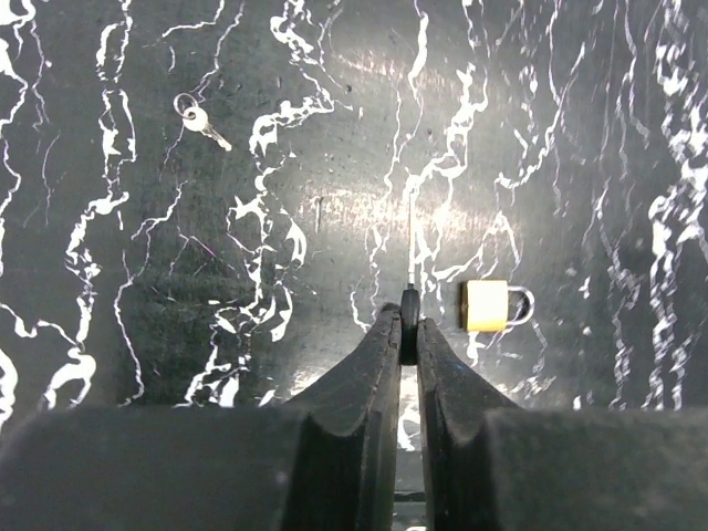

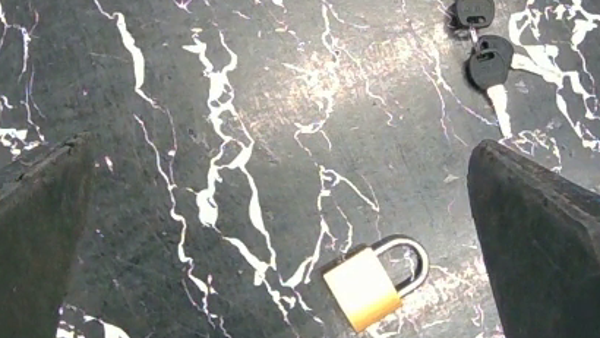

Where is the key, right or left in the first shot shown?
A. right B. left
B.
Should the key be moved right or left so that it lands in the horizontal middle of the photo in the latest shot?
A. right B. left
B.
